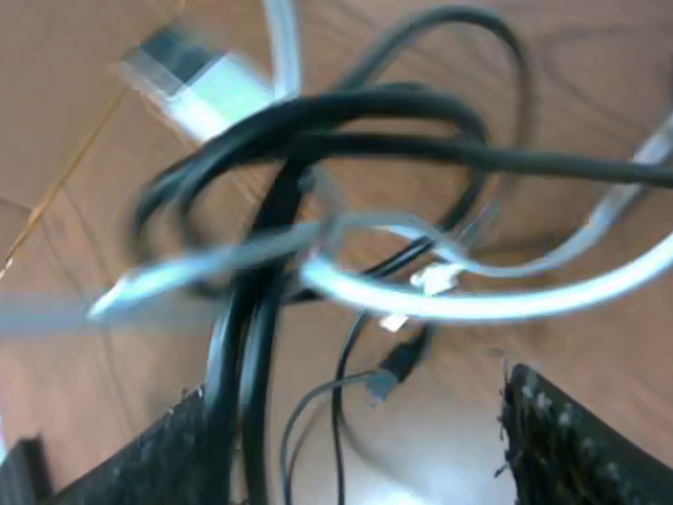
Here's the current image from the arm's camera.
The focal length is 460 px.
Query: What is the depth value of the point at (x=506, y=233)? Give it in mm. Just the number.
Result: 316
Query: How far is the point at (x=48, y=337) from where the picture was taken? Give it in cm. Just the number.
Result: 63.1
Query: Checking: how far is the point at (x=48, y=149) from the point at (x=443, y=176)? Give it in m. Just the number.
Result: 0.668
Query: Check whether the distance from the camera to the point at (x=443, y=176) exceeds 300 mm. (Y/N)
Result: Y
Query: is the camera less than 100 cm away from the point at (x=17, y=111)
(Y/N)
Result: Y
